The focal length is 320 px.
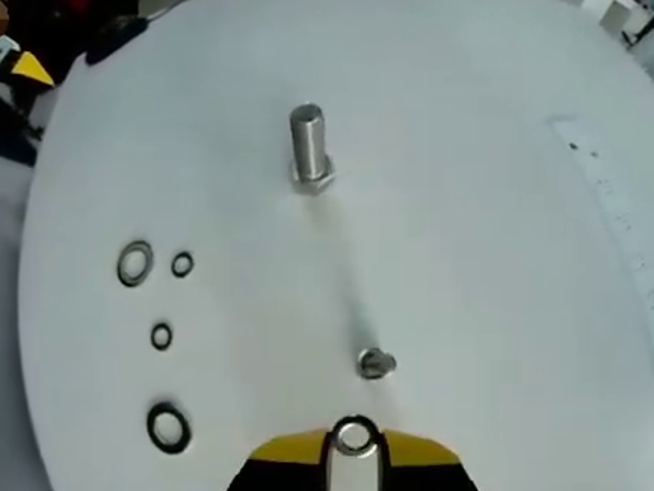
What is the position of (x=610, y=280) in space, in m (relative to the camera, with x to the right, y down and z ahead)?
(0.247, 0.019, 0.198)

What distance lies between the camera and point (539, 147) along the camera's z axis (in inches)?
9.75

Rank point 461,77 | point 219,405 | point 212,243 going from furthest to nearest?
1. point 461,77
2. point 212,243
3. point 219,405

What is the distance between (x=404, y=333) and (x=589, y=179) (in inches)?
9.99

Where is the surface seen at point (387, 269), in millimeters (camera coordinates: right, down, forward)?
(39, 15, 202)

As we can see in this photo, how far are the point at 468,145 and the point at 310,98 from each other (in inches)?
5.51

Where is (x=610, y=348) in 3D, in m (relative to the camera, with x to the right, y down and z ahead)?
(0.233, 0.073, 0.176)

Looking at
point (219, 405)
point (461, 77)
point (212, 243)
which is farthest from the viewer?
point (461, 77)

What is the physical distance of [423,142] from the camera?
24.2cm

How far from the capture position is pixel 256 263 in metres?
0.205

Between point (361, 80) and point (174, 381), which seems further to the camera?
point (361, 80)

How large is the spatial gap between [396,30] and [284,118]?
0.652ft

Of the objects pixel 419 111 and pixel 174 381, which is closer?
pixel 174 381

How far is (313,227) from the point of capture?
0.703 ft

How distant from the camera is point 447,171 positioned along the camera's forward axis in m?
0.232

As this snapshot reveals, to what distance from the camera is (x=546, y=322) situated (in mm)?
186

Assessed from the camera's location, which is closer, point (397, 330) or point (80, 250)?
point (397, 330)

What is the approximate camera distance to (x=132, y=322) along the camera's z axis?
0.629 ft

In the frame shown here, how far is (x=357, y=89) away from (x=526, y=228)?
0.609 feet

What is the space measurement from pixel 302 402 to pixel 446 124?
0.799 ft

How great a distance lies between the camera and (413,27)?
32.0 cm

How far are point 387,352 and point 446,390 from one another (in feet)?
0.147

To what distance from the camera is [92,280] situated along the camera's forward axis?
0.204m
